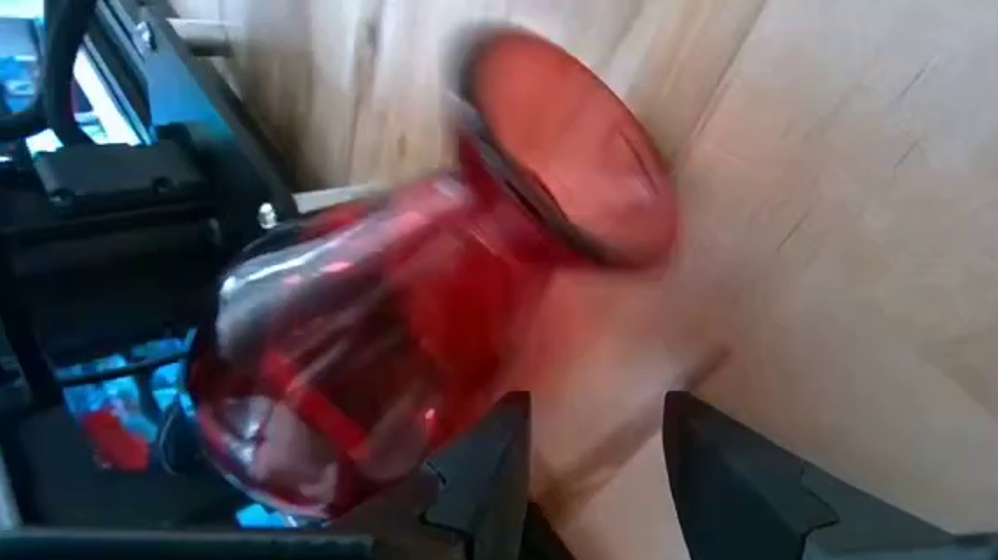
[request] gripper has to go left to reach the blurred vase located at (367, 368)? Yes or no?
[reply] Yes.
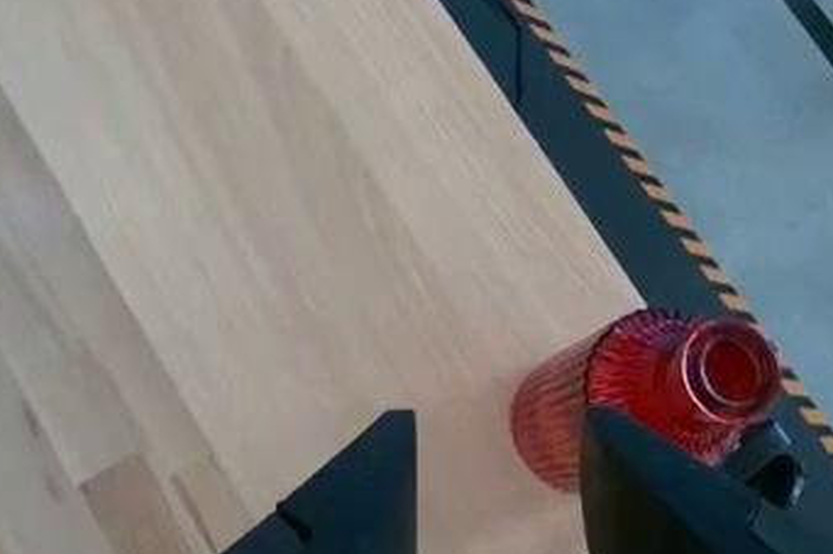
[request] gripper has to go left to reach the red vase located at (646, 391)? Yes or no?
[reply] No.
